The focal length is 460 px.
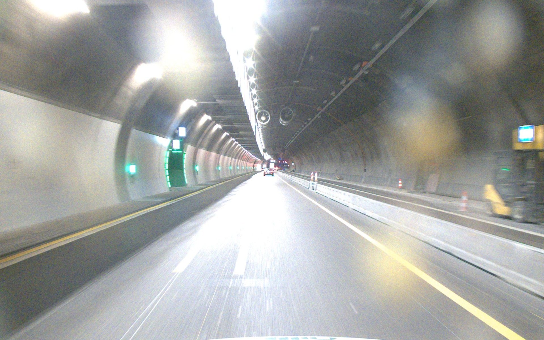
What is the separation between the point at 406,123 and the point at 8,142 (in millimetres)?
25744

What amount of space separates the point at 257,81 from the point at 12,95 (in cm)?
2475

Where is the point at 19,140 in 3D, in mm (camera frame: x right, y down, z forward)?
(-6213, -627, 11076)

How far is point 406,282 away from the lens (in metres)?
6.22

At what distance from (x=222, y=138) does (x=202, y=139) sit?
1261cm

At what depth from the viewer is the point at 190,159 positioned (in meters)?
36.5

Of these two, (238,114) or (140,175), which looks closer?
(140,175)

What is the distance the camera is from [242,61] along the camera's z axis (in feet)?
74.1

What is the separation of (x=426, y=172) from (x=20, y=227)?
87.9 feet

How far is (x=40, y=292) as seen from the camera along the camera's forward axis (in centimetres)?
555

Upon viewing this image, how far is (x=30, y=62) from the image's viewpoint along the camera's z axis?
10443mm

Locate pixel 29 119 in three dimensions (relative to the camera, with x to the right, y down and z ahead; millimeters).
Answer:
(-6099, -1130, 11291)

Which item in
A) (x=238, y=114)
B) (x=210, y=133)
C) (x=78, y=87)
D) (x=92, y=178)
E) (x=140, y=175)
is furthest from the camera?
(x=210, y=133)

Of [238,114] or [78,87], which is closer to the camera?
[78,87]

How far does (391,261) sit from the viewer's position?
25.3 ft

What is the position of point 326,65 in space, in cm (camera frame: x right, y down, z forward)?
(335, -648, 3049)

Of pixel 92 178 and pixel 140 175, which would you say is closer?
pixel 92 178

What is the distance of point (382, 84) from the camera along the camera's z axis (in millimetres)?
29430

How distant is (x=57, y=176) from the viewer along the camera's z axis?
13.1 m

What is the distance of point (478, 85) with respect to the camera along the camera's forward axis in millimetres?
20289

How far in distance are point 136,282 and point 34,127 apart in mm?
7463

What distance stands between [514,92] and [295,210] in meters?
10.1

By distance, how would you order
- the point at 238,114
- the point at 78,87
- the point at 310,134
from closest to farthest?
1. the point at 78,87
2. the point at 238,114
3. the point at 310,134
